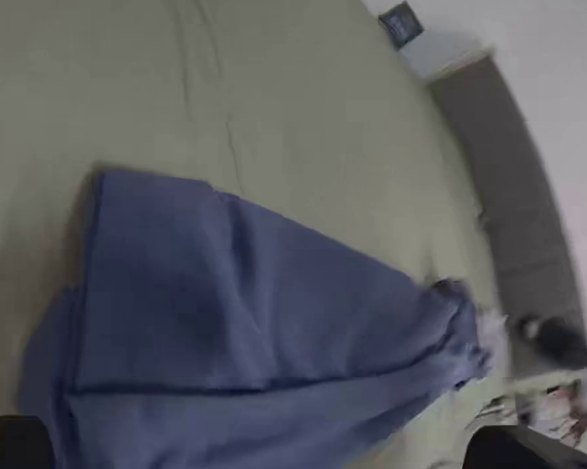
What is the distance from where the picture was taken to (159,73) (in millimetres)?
197

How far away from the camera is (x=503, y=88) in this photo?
47.12 inches

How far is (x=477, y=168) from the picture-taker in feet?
3.862

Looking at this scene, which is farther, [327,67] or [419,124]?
[419,124]

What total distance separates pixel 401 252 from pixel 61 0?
0.441m

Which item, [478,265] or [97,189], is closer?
[97,189]

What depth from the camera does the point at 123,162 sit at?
0.162m

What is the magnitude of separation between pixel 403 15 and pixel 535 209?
782mm

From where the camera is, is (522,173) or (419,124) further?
(522,173)

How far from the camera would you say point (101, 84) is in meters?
0.160

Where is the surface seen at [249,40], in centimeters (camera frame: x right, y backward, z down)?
(-3.6, -29.9, -16.8)

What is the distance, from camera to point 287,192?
0.907 ft

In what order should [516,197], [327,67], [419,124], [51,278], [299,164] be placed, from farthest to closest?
[516,197], [419,124], [327,67], [299,164], [51,278]

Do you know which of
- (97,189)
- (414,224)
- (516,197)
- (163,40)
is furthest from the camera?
(516,197)

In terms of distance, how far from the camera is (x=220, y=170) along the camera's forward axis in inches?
8.63

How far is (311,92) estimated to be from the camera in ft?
1.240

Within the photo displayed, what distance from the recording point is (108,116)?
16.0cm

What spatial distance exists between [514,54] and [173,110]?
5.514 feet

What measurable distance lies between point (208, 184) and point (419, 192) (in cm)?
53.9

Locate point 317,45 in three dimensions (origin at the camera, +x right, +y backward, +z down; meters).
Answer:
(0.034, -0.447, -0.242)

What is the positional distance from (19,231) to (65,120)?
2.17 inches

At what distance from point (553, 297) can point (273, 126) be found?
3.507 feet

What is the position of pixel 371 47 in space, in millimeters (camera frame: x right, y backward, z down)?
(178, -773, -416)
